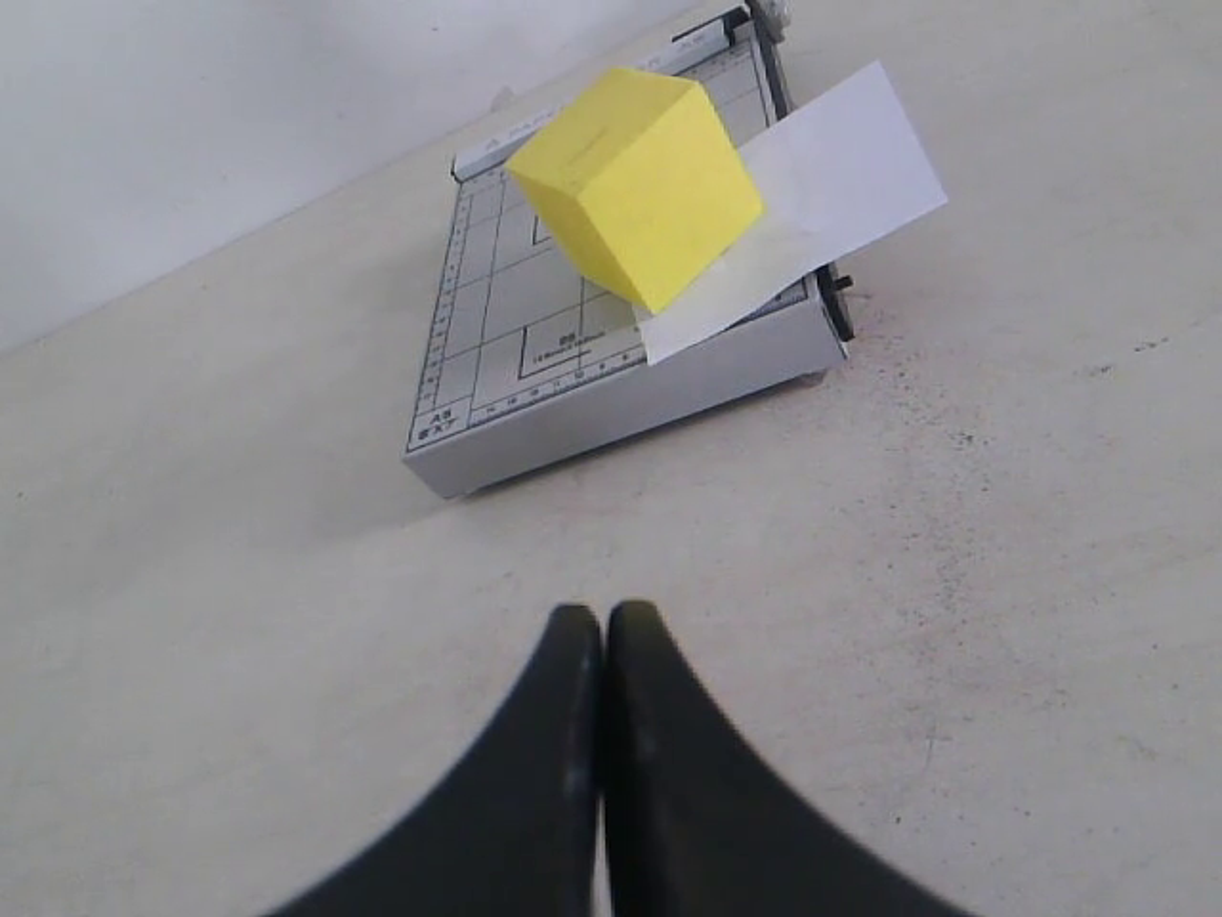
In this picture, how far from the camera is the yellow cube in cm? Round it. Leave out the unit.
33
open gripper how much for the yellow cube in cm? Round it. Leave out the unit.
8
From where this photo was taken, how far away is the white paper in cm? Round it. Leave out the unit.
35
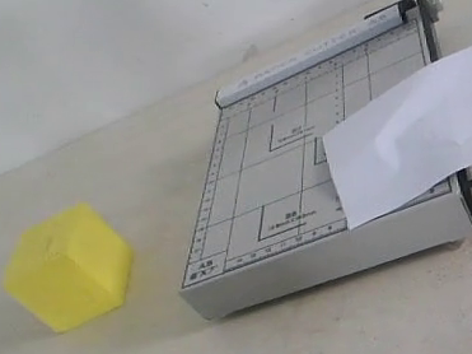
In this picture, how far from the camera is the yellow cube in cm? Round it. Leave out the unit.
44
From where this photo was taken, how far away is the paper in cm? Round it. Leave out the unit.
36
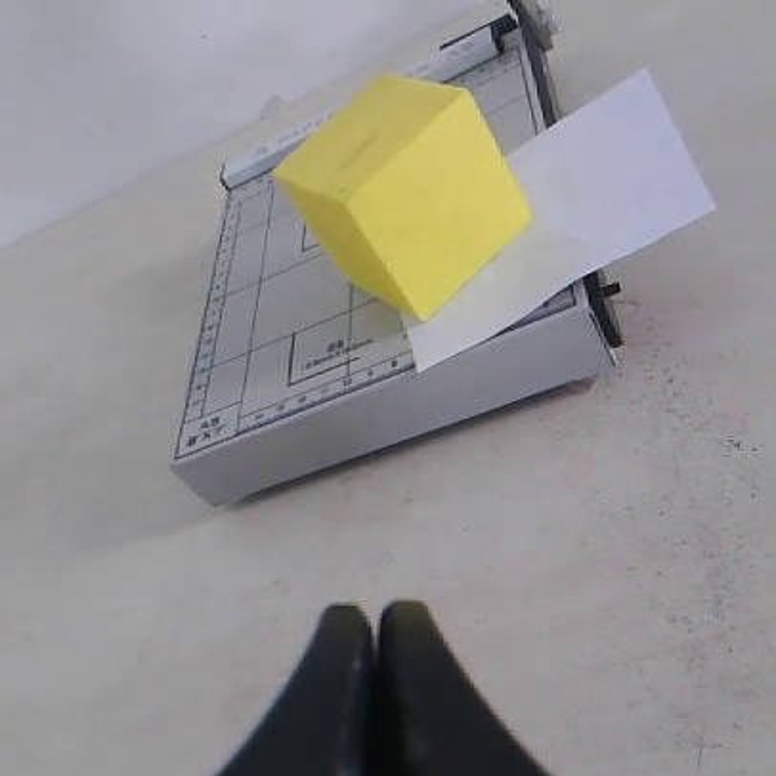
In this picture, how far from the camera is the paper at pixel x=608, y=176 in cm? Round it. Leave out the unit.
35
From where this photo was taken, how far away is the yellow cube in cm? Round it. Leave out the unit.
33
